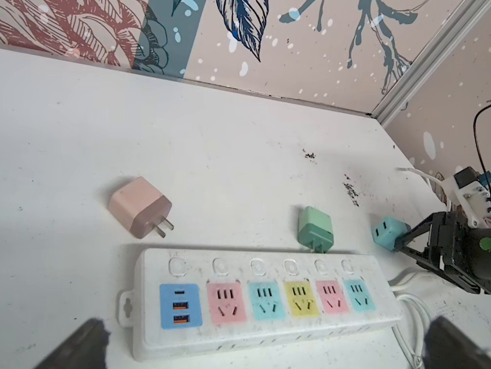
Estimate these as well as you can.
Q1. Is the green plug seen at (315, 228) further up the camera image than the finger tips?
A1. yes

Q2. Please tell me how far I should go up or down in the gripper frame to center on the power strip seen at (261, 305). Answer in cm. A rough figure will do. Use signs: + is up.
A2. -18

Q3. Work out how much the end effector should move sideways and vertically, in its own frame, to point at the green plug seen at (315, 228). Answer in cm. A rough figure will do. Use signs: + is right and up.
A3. +7, -19

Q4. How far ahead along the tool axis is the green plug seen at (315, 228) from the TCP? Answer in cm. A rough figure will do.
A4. 27

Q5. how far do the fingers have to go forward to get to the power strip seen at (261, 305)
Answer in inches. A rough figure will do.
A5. 6

